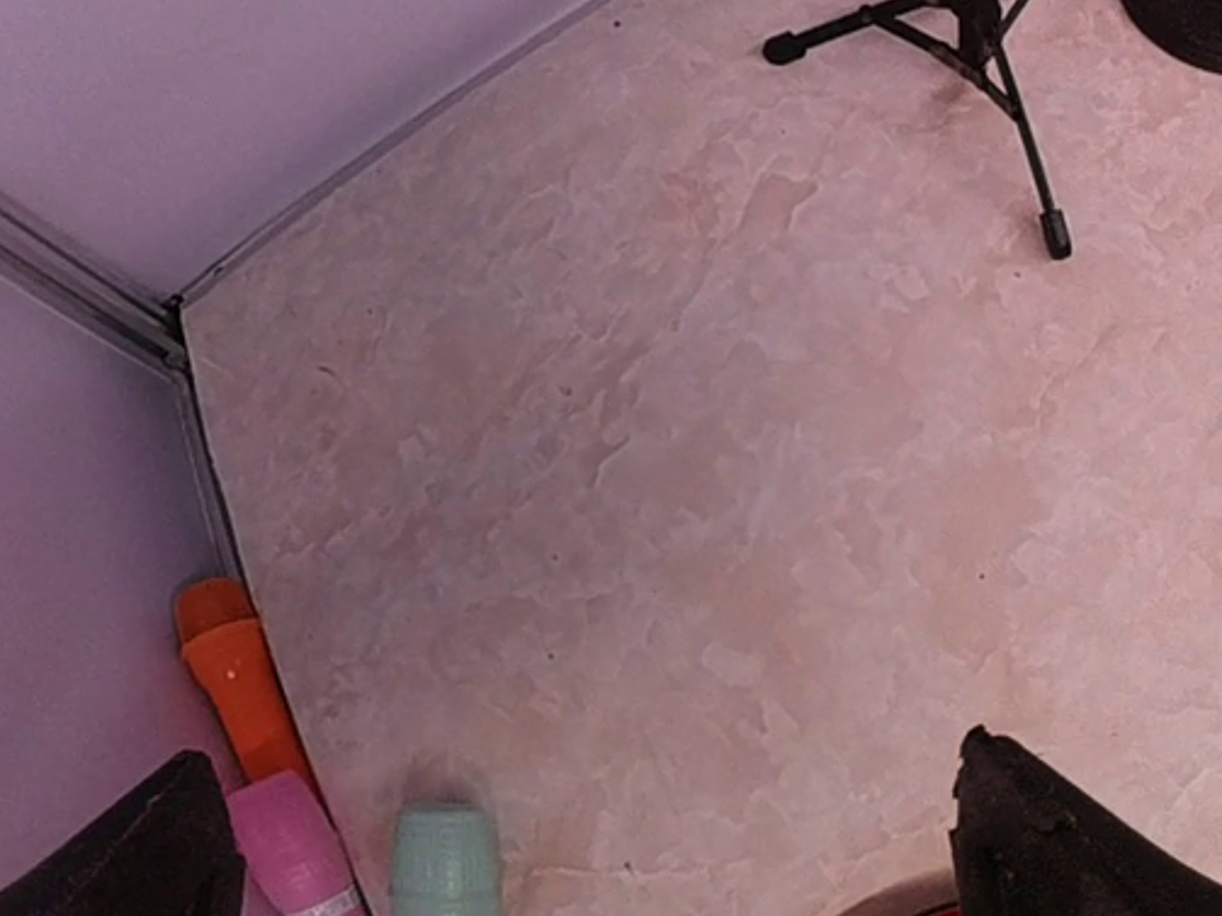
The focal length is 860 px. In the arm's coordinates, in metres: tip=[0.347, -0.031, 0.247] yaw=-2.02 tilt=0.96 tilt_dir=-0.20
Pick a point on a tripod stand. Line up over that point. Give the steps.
Tripod stand: pixel (970, 1)
Where the gripper would land: (809, 771)
Offset right in the image ≈ 0.124 m
Offset up in the image ≈ 0.293 m
Image right, in the arm's axes = (cos(yaw), sin(yaw)) = (cos(-2.02), sin(-2.02)) = (-0.434, -0.901)
Image up, in the arm's axes = (-sin(yaw), cos(yaw)) = (0.901, -0.434)
Move = offset right × image right + offset up × image up = 0.124 × (-0.434, -0.901) + 0.293 × (0.901, -0.434) = (0.210, -0.239) m
New position = tip + move = (0.347, -0.031) + (0.210, -0.239) = (0.557, -0.270) m
Length of the move = √(0.210² + (-0.239)²) = 0.318 m
Lined up to begin with (within 0.02 m)? 0.318 ≥ 0.02, so no
